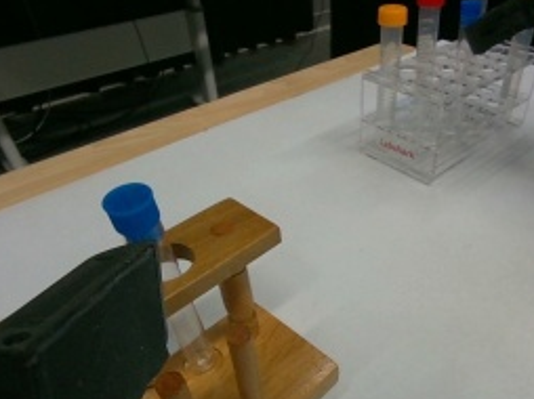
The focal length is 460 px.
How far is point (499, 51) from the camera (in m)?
0.42
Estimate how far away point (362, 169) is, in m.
0.40
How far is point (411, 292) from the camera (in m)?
0.28
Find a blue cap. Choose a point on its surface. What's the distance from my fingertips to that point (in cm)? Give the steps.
Where the fingertips would meet: pixel (373, 274), depth ≈ 11.4 cm
Blue cap: pixel (129, 202), depth ≈ 15.0 cm
Ahead = object depth - fingertip depth = 15.0 - 11.4 = 3.6 cm
Right of the fingertips ≈ -7.7 cm
Down from the fingertips ≈ -2.1 cm
Total distance = sqrt(ahead^2 + right^2 + down^2) = sqrt(3.6^2 + (-7.7)^2 + (-2.1)^2) = 8.8 cm
